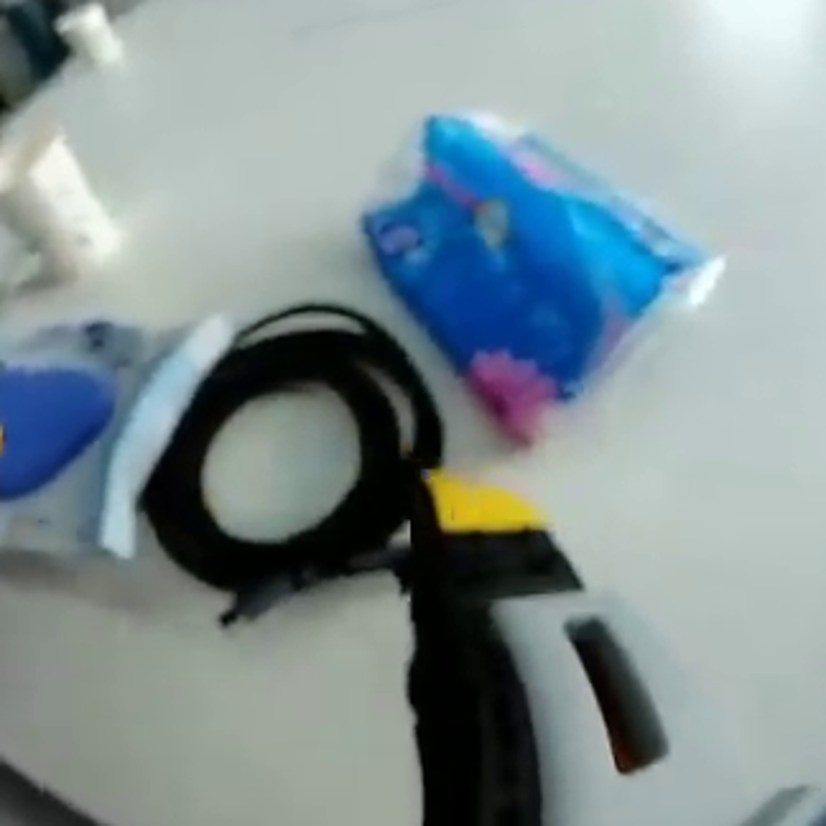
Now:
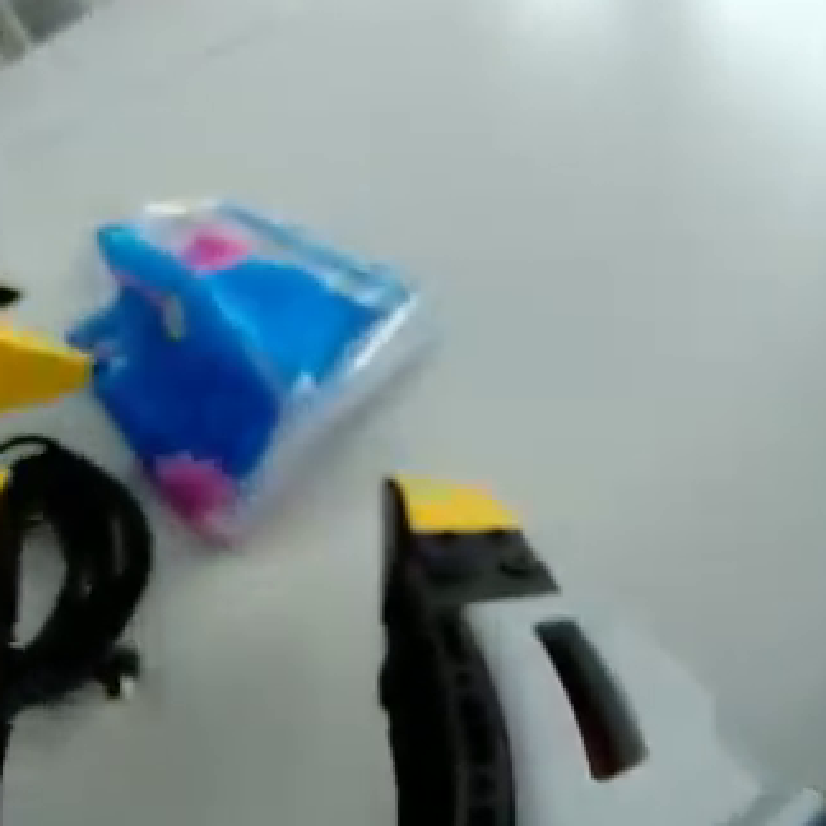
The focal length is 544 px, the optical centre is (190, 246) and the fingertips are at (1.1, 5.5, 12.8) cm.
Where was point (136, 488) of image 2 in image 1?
[433, 375]
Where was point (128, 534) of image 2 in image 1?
[419, 417]
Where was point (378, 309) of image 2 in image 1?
[674, 263]
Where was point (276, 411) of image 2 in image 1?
[597, 333]
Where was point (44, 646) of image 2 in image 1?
[318, 528]
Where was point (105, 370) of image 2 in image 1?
[401, 259]
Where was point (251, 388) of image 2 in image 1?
[577, 306]
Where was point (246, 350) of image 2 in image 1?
[584, 270]
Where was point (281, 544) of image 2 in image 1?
[574, 455]
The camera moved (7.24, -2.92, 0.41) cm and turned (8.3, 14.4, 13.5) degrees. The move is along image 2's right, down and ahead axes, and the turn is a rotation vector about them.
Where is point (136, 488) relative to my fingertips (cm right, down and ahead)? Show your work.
In image 1: (433, 375)
Lens distortion: too large to triangulate
Depth ≈ 18.4 cm
Right of the camera ≈ -2.0 cm
Down from the camera ≈ 8.8 cm
From the fingertips = (right, down, depth) - fingertips = (-2.0, 8.8, 18.4) - (1.1, 5.5, 12.8) = (-3.1, 3.3, 5.6) cm
Would the fingertips close on that exact spot? no
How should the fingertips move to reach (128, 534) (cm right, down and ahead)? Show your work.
In image 1: (419, 417)
Lens distortion: too large to triangulate
Depth ≈ 16.1 cm
Right of the camera ≈ -2.0 cm
Down from the camera ≈ 9.5 cm
From the fingertips = (right, down, depth) - fingertips = (-2.0, 9.5, 16.1) - (1.1, 5.5, 12.8) = (-3.1, 4.0, 3.3) cm
Would the fingertips close on that exact spot? no
